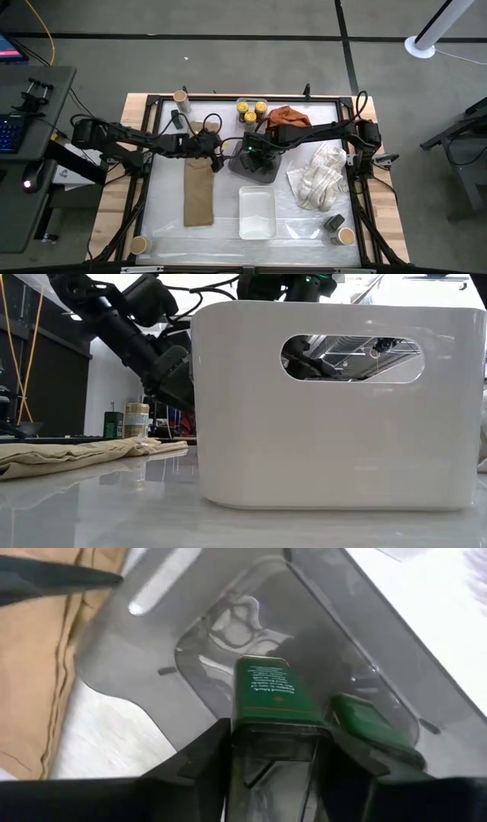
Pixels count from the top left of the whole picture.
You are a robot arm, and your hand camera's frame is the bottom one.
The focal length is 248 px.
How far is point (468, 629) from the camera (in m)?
0.156
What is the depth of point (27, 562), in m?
0.103
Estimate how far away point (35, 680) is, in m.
0.243
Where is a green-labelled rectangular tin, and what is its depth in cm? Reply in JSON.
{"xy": [272, 703], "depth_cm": 9.0}
